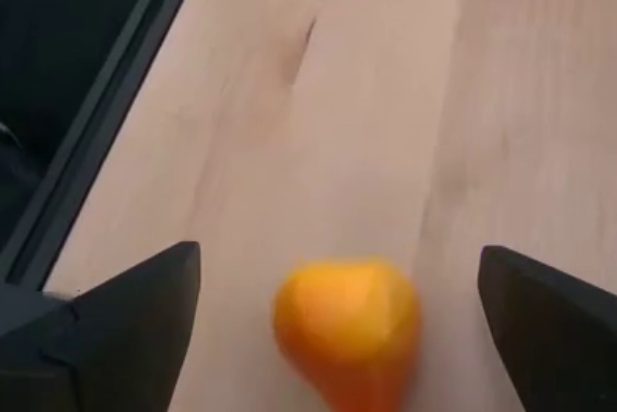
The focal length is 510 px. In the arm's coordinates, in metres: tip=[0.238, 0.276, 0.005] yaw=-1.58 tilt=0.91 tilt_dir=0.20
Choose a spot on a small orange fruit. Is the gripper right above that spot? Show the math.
Small orange fruit: at (348, 329)
Going straight down, the gripper lands at: (349, 262)
Gap right in the picture ≈ 0.000 m
Gap up in the picture ≈ -0.015 m
Picture right, in the arm's axes = (cos(yaw), sin(yaw)) = (cos(-1.58), sin(-1.58)) = (-0.009, -1.000)
Picture up, in the arm's axes = (-sin(yaw), cos(yaw)) = (1.000, -0.009)
Move = gap right × picture right + gap up × picture up = 0.000 × (-0.009, -1.000) + (-0.015) × (1.000, -0.009) = (-0.015, 0.000) m
Target = tip + move = (0.238, 0.276) + (-0.015, 0.000) = (0.223, 0.276) m
Length of the move = √((-0.015)² + 0.000²) = 0.015 m
Lined up (within 0.02 m)? 0.015 < 0.02, so yes
